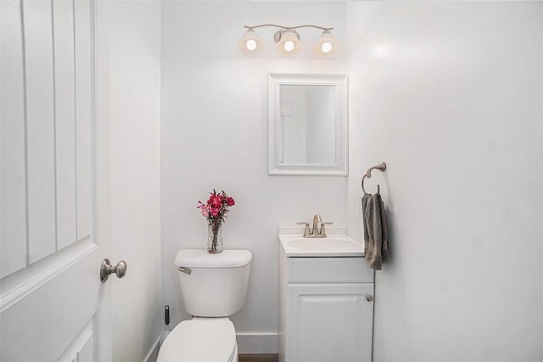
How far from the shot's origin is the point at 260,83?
2062mm

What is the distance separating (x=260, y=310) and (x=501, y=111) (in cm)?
179

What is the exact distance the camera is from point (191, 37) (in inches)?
80.4

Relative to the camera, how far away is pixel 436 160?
107cm

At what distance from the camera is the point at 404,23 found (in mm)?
1300

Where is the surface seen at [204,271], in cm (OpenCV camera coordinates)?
(-39, 53, 181)

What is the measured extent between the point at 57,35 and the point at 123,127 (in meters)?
0.93

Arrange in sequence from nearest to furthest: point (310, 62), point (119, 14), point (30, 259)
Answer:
point (30, 259)
point (119, 14)
point (310, 62)

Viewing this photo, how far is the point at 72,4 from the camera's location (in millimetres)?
635

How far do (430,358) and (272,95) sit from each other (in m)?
1.62

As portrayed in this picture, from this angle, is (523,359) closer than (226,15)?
Yes

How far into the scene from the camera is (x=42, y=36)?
1.72ft

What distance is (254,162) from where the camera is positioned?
6.81 ft

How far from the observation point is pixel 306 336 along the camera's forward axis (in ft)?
5.25

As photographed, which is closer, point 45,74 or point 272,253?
point 45,74

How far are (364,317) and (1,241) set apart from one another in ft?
5.15

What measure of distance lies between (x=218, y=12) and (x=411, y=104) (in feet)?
4.81

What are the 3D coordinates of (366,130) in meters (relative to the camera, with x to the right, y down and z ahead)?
(0.53, -0.28, 1.75)

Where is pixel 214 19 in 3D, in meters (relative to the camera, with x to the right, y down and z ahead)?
(-0.38, -1.07, 2.05)

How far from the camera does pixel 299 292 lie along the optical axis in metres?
1.61

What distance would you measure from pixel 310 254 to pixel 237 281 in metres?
0.52

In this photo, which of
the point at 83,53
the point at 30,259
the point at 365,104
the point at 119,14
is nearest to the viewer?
the point at 30,259
